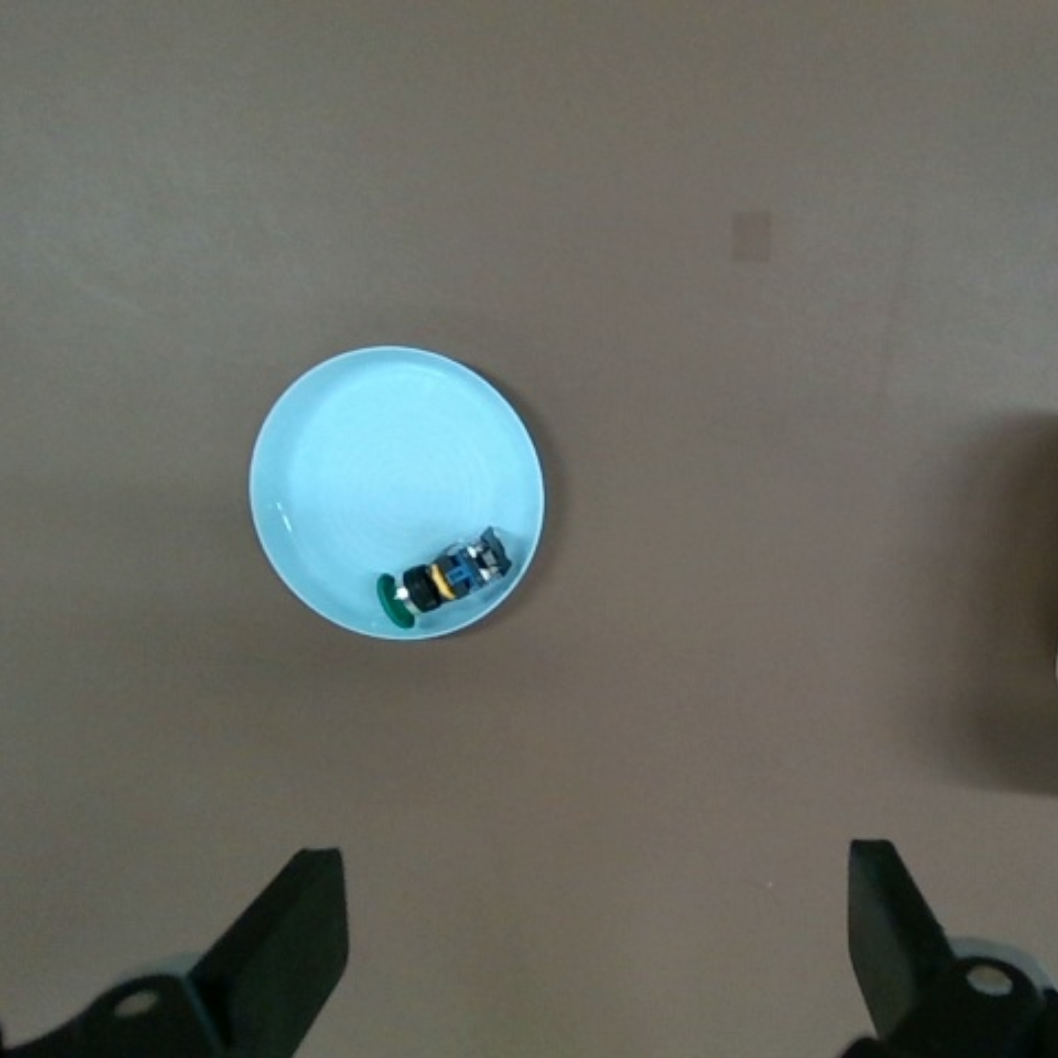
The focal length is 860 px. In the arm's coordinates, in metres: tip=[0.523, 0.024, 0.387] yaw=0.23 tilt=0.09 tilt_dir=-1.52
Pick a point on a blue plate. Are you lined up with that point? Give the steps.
Blue plate: pixel (393, 452)
Going straight down, the gripper lands at: (650, 527)
Gap right in the image: about -0.164 m
Gap up in the image: about 0.052 m
Image right, in the arm's axes = (cos(yaw), sin(yaw)) = (cos(0.23), sin(0.23)) = (0.974, 0.228)
Image up, in the arm's axes = (-sin(yaw), cos(yaw)) = (-0.228, 0.974)
Move = gap right * image right + gap up * image up = -0.164 * (0.974, 0.228) + 0.052 * (-0.228, 0.974) = (-0.172, 0.013) m
New position = tip + move = (0.523, 0.024) + (-0.172, 0.013) = (0.351, 0.037) m
Distance to move = sqrt((-0.172)^2 + 0.013^2) = 0.172 m
Lined up (within 0.02 m)? 0.172 >= 0.02, so no
